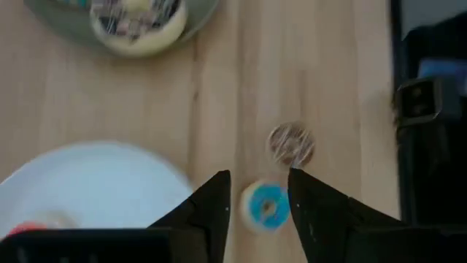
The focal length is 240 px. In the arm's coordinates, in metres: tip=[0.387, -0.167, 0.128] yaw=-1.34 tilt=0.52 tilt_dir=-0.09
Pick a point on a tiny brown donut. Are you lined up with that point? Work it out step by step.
Tiny brown donut: at (289, 143)
Spot straight below the gripper: (221, 170)
Error right in the image ≈ 0.075 m
Error up in the image ≈ 0.030 m
Image right, in the arm's axes = (cos(yaw), sin(yaw)) = (cos(-1.34), sin(-1.34)) = (0.229, -0.973)
Image up, in the arm's axes = (-sin(yaw), cos(yaw)) = (0.973, 0.229)
Move = error right · image right + error up · image up = 0.075 · (0.229, -0.973) + 0.030 · (0.973, 0.229) = (0.046, -0.066) m
Target = tip + move = (0.387, -0.167) + (0.046, -0.066) = (0.433, -0.233) m
Length of the move = √(0.046² + (-0.066)²) = 0.080 m
Lined up (within 0.02 m)? 0.080 ≥ 0.02, so no
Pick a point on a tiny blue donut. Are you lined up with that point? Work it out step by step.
Tiny blue donut: at (266, 206)
Spot straight below the gripper: (221, 170)
Error right in the image ≈ 0.045 m
Error up in the image ≈ -0.036 m
Image right, in the arm's axes = (cos(yaw), sin(yaw)) = (cos(-1.34), sin(-1.34)) = (0.229, -0.973)
Image up, in the arm's axes = (-sin(yaw), cos(yaw)) = (0.973, 0.229)
Move = error right · image right + error up · image up = 0.045 · (0.229, -0.973) + (-0.036) · (0.973, 0.229) = (-0.025, -0.052) m
Target = tip + move = (0.387, -0.167) + (-0.025, -0.052) = (0.362, -0.219) m
Length of the move = √((-0.025)² + (-0.052)²) = 0.058 m
Lined up (within 0.02 m)? 0.058 ≥ 0.02, so no
